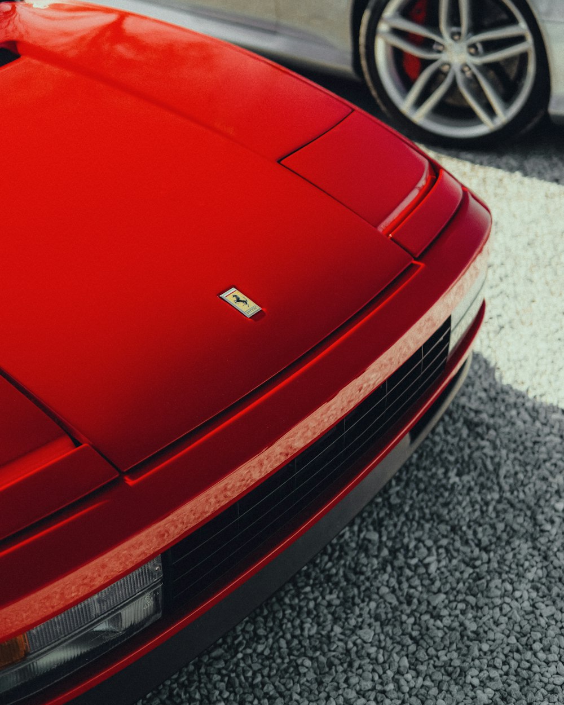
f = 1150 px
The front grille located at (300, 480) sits 2.50 m from the camera.
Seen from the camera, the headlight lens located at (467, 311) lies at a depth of 2.84 m.
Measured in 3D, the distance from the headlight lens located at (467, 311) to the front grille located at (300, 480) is 0.66 m.
